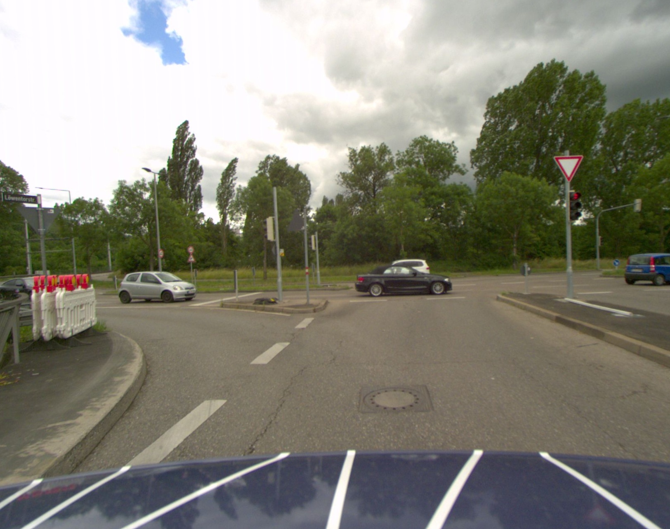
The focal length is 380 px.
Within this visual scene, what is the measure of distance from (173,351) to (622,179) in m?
63.3

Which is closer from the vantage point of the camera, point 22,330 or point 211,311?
point 22,330

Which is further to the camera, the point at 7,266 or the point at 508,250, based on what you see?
the point at 7,266

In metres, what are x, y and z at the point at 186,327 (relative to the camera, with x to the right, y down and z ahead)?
(-4.16, 1.78, 10.88)

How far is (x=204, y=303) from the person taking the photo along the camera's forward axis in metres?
17.6

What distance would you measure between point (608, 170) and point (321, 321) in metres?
62.4

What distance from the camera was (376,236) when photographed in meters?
41.9

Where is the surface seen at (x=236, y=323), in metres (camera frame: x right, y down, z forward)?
(-2.82, 1.70, 11.09)

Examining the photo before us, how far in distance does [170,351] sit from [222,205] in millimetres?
52353

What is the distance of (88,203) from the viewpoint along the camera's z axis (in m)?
41.2

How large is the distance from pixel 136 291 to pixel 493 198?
28927 millimetres

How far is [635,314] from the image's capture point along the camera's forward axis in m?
8.23

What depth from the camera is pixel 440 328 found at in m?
8.25

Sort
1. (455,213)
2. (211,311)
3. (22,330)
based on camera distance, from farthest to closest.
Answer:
1. (455,213)
2. (211,311)
3. (22,330)

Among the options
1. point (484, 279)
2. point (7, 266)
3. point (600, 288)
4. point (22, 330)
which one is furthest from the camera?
point (7, 266)

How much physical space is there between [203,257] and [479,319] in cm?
4732

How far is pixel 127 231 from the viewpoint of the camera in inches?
1545

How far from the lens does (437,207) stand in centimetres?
4328

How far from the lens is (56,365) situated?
641 centimetres

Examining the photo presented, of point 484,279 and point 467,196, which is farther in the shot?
point 467,196

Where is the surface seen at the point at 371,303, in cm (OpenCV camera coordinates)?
(136, 140, 1345)

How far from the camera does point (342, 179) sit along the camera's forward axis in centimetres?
4947

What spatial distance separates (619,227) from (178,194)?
235 ft
